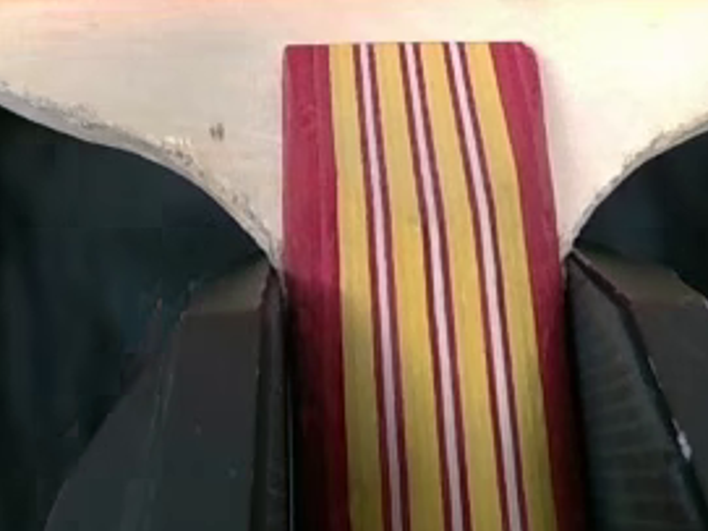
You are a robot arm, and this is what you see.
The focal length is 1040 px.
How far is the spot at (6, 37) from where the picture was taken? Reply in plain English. The image puts the spot at (6, 37) at a depth of 4in.
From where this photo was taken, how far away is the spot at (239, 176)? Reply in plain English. From the lens, the spot at (239, 176) is about 4in away.
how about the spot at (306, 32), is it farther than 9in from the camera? nope
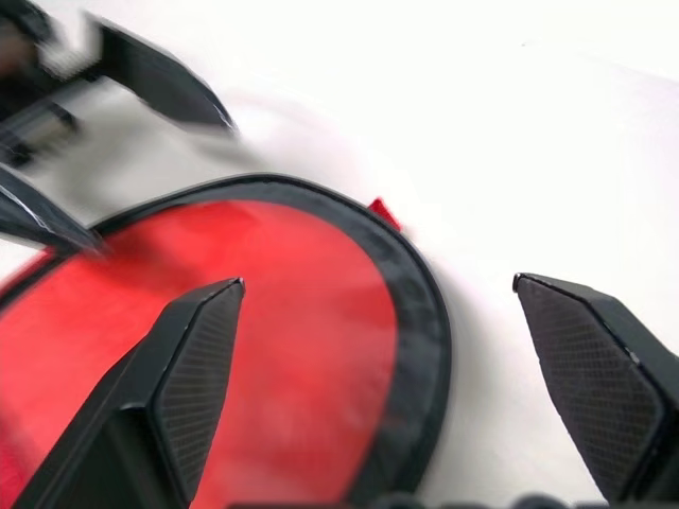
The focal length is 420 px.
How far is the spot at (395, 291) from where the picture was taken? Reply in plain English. The image puts the spot at (395, 291) at a depth of 7in.
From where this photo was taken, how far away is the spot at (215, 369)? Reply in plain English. From the lens, the spot at (215, 369) is about 3in away.
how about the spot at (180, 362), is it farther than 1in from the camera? yep
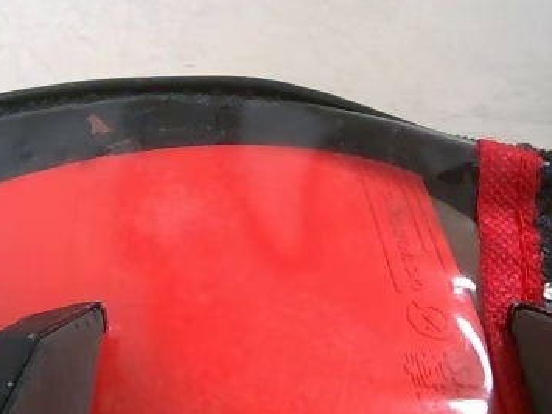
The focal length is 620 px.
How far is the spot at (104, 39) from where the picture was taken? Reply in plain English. The image puts the spot at (104, 39) at a depth of 8in.
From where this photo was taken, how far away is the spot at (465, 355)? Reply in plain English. From the lens, the spot at (465, 355) is about 4in away.
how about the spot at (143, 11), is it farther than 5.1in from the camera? yep
